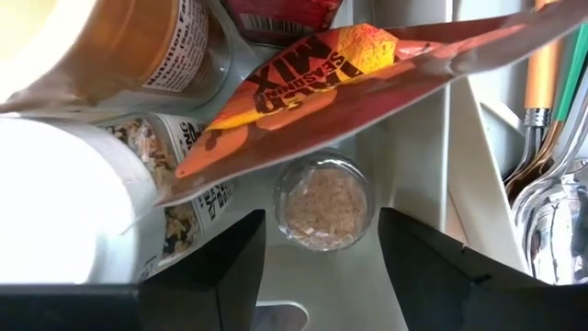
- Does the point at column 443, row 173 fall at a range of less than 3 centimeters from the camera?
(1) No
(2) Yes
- 1
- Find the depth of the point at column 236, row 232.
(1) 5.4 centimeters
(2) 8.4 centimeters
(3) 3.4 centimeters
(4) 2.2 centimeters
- 2
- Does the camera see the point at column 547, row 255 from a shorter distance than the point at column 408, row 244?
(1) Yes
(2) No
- 2
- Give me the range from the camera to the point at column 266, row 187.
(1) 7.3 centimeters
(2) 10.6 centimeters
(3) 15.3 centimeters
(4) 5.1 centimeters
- 3
